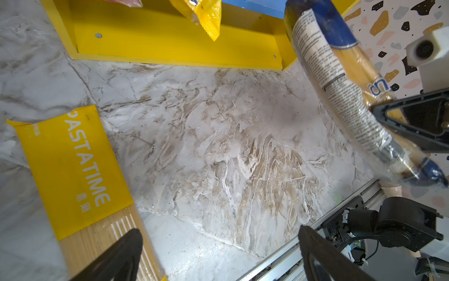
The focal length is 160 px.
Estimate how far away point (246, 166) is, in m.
0.339
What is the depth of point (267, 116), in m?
0.405
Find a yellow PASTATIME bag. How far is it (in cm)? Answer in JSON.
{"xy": [75, 169], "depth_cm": 20.1}
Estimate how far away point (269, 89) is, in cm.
43.6
